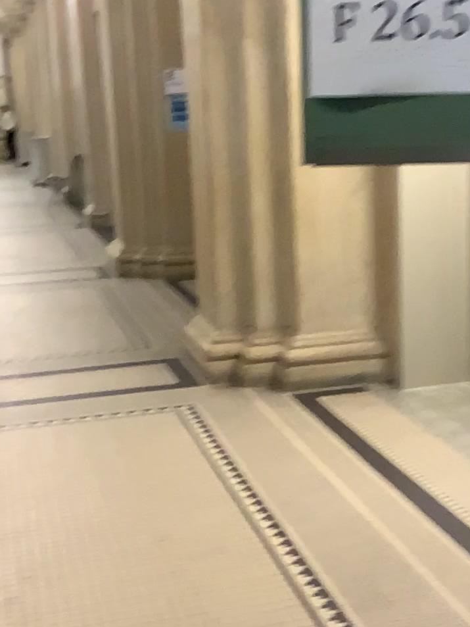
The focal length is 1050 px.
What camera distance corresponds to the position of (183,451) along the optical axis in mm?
4609

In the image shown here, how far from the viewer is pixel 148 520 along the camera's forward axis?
12.7 feet

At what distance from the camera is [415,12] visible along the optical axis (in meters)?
1.24

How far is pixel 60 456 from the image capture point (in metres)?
4.60

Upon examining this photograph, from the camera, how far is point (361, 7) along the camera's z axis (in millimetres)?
1247

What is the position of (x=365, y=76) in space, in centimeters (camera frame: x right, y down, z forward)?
(16, -28, 126)

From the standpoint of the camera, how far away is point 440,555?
346 cm

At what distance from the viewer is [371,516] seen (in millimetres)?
3807

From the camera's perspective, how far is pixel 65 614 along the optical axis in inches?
125

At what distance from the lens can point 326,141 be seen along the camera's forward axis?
128 cm
